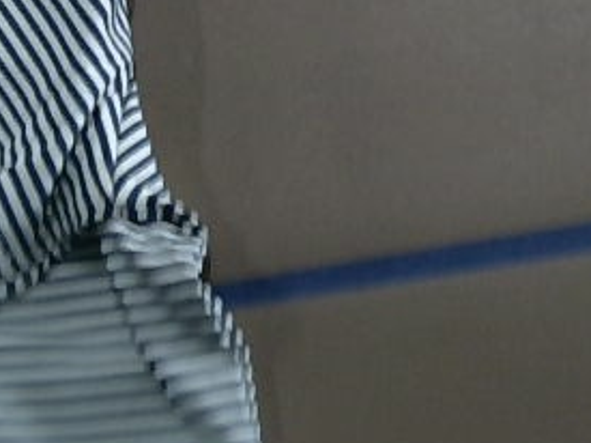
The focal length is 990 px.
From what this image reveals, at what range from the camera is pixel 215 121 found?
34.1cm

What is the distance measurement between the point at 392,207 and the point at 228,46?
0.276ft

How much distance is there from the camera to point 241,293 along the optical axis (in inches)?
12.72

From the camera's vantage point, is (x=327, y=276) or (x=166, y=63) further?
(x=166, y=63)

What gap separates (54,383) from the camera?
1.062 feet

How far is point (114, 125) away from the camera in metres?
0.332

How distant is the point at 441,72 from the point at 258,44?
6.5 centimetres

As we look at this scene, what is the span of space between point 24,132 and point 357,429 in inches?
5.88

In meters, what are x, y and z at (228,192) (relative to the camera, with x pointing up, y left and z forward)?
(0.010, 0.022, 0.333)

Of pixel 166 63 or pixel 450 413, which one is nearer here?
pixel 450 413

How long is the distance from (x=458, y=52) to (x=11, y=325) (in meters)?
0.173

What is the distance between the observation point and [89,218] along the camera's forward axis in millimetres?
324

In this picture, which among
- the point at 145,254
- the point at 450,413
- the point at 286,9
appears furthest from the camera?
the point at 286,9

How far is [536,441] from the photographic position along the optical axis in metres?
0.290

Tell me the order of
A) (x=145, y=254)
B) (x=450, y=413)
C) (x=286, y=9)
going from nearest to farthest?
(x=450, y=413) < (x=145, y=254) < (x=286, y=9)

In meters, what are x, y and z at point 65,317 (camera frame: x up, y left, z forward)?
(-0.031, 0.075, 0.327)

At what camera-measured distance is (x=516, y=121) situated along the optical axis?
31.5 centimetres

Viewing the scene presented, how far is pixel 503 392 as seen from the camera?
296 millimetres

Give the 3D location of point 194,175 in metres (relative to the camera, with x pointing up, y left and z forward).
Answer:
(0.016, 0.034, 0.338)

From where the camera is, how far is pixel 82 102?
1.100 ft

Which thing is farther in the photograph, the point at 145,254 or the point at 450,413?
the point at 145,254

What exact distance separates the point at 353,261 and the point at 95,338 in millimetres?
87
